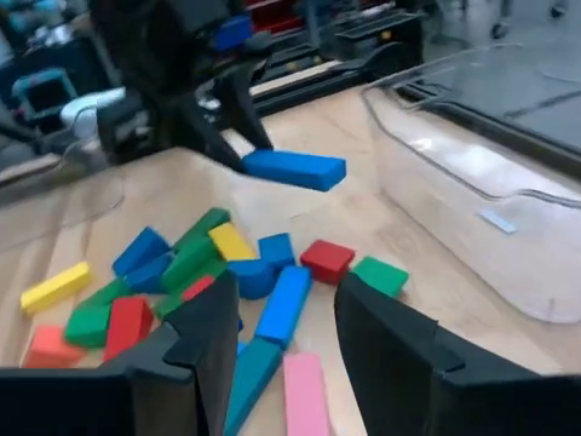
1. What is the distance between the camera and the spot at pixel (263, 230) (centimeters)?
41.9cm
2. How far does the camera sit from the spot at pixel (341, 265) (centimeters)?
32.6cm
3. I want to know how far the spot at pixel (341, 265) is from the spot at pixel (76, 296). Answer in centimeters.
27.5cm
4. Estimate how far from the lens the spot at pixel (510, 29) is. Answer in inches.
129.0in
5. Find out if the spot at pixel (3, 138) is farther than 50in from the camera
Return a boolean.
false
